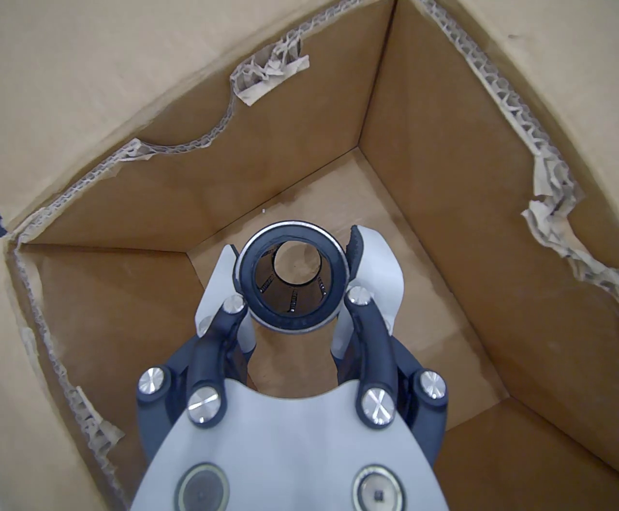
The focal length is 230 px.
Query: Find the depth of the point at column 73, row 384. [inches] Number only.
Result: 3.9
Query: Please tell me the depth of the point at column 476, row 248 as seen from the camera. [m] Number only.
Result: 0.145
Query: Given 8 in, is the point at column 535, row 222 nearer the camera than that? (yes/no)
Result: Yes
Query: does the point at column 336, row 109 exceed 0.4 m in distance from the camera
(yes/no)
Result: No
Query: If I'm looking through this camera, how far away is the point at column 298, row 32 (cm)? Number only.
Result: 9.2
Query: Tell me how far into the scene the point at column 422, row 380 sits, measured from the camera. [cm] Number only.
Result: 6.8
